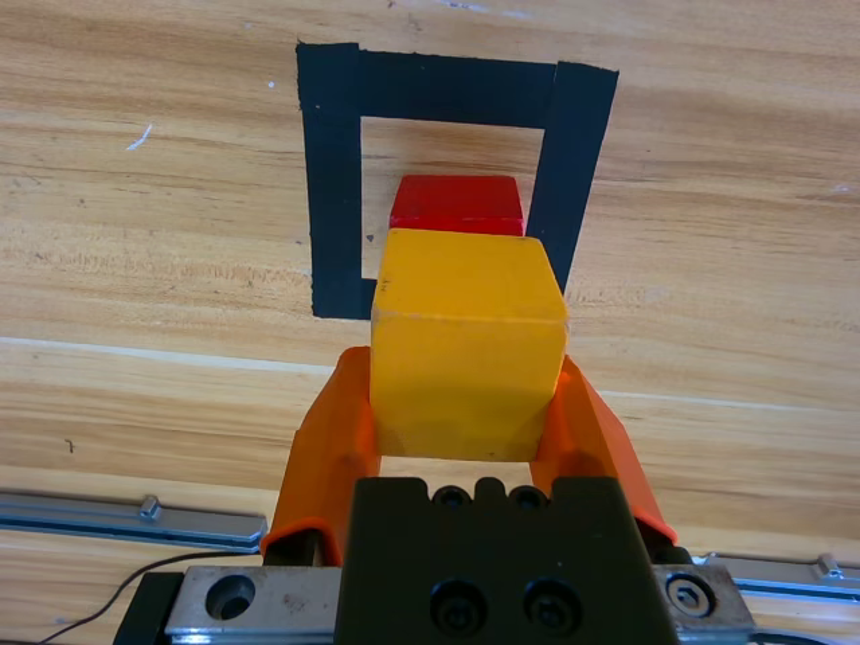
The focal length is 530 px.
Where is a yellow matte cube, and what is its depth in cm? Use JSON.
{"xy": [470, 315], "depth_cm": 11.0}
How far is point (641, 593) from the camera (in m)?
0.066
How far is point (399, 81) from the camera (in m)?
0.170
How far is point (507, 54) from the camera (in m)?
0.164
